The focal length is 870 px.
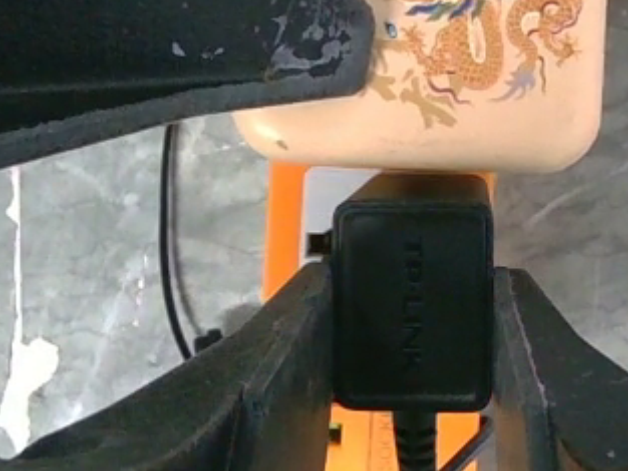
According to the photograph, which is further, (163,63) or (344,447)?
(344,447)

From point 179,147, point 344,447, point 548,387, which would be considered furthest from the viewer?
point 179,147

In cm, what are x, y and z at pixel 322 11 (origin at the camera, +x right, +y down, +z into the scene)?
(0.1, -3.0, 11.5)

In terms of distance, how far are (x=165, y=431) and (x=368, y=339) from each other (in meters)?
0.06

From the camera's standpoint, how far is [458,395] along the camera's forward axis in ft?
0.46

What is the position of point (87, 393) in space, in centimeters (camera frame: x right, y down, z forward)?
(-6.0, 4.2, 25.1)

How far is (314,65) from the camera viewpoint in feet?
0.39

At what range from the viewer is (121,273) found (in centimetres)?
24.5

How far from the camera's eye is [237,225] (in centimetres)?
23.5

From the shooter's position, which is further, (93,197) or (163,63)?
(93,197)

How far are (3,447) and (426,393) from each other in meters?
0.16

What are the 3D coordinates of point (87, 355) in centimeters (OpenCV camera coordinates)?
(-6.0, 3.2, 25.0)

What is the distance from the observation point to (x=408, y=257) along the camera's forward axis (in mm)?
138

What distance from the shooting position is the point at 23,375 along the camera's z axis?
25.5 centimetres

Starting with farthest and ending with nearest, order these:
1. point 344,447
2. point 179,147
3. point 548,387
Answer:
point 179,147, point 344,447, point 548,387

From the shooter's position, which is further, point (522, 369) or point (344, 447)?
point (344, 447)

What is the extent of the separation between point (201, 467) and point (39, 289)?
192 millimetres

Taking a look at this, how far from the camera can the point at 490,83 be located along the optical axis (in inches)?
4.89

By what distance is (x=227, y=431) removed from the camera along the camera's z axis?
8.2cm

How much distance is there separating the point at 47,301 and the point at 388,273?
0.14m

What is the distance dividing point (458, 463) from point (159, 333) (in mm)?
100

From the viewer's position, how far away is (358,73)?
0.407 feet
